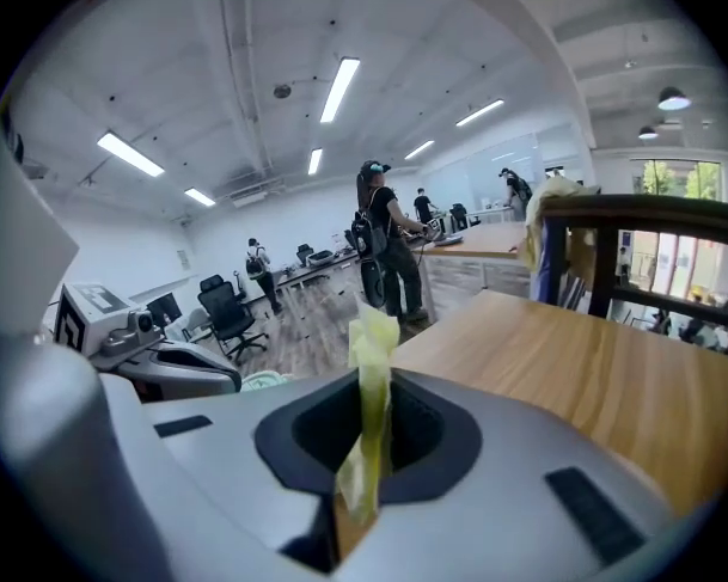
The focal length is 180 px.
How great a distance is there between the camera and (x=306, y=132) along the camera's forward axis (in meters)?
2.961

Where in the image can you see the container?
[262,381]

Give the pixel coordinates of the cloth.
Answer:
(371, 363)

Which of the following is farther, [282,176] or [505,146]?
[282,176]

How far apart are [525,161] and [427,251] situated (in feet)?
13.111

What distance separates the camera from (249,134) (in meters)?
2.181

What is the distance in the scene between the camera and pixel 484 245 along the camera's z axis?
0.943 m

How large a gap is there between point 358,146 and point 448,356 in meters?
5.669

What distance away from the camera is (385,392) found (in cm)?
8.9

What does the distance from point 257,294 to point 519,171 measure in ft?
23.343

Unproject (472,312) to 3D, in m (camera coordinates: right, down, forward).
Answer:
(0.302, 0.063, 0.451)

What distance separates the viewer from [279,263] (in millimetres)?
4784

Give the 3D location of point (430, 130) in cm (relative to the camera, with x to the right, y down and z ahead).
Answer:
(178.4, -438.7, 367.0)

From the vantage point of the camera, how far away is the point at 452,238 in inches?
49.11

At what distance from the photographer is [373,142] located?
13.618ft

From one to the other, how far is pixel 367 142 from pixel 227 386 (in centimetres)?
573.9

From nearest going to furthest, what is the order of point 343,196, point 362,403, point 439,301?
1. point 362,403
2. point 439,301
3. point 343,196

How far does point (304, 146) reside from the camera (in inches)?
136.38

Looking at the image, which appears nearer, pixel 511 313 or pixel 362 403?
pixel 362 403
